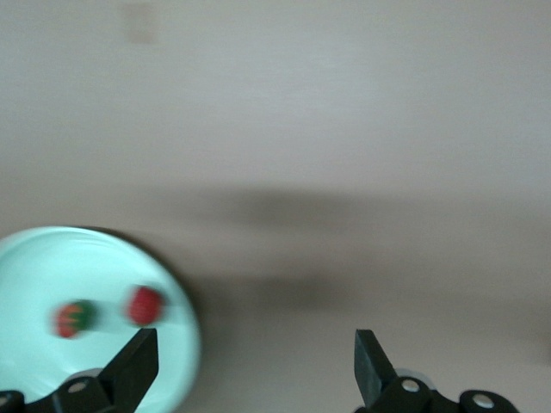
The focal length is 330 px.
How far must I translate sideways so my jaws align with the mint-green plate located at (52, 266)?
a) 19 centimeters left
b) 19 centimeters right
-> a
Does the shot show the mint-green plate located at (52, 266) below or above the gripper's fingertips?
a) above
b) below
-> a
